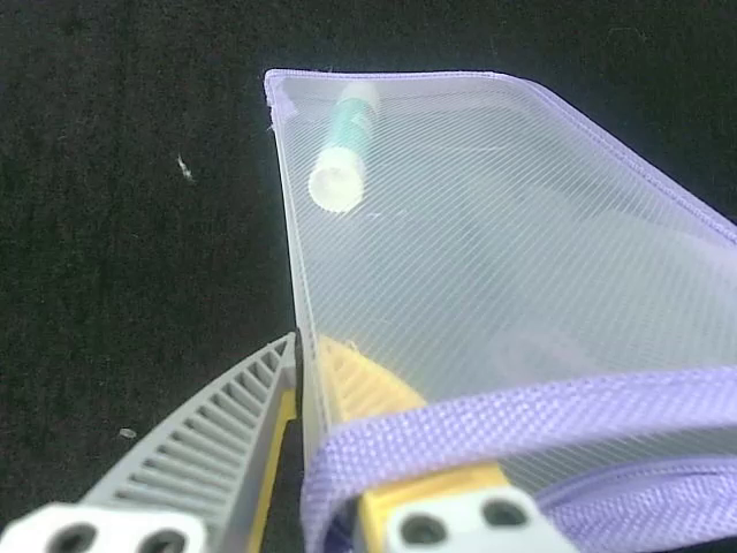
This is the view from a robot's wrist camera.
- range the surface at 548,146 to the surface at 66,455: 27 cm
- distance from camera to the surface at 448,44: 26 cm
- the surface at 608,237 / the surface at 256,127 distance: 17 cm
- estimated 3D distance, the surface at 448,44 to the surface at 483,165: 6 cm
- camera depth of the surface at 483,165: 25 cm
- the surface at 66,455 depth: 24 cm
